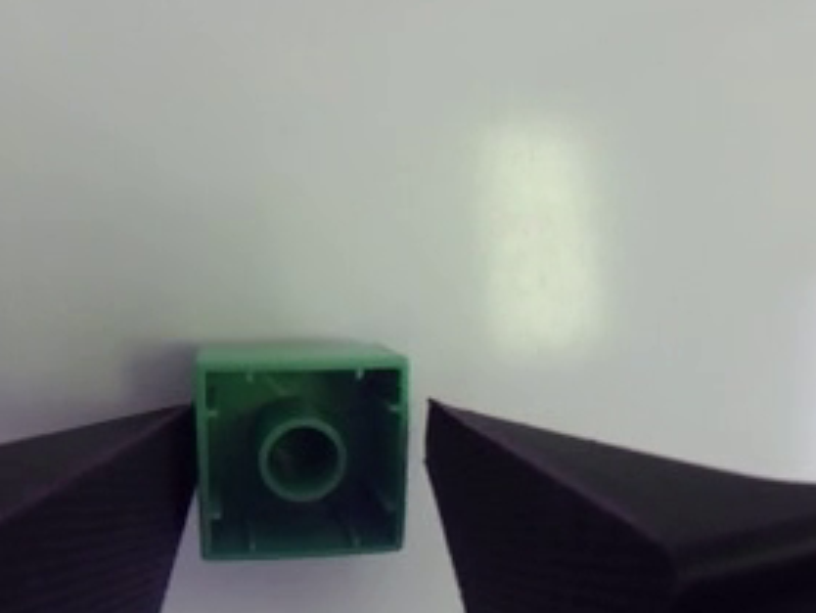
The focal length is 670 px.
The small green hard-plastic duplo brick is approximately 3.3 centimetres in width.
